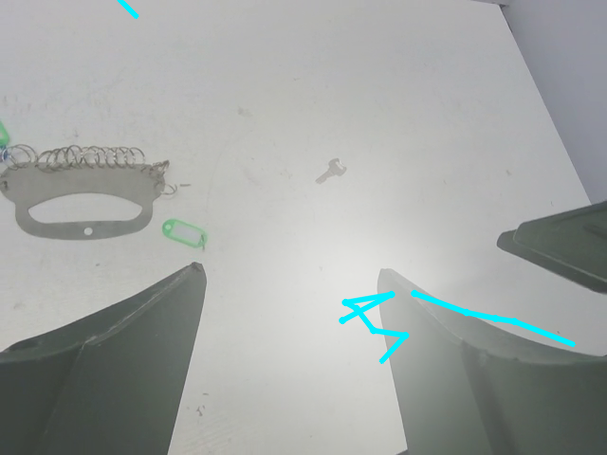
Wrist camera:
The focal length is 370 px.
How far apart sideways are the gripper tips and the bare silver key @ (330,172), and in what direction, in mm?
right: 39 mm
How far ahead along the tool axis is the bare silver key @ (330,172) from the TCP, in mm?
300 mm
